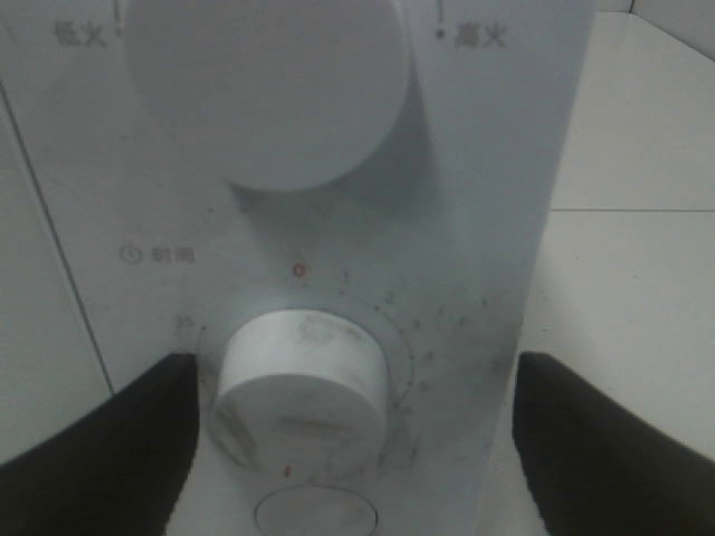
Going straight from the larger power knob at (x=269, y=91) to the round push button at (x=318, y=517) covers 5.2 in.
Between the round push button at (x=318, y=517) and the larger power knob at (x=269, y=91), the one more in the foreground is the larger power knob.
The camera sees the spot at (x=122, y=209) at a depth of 4.2 in.
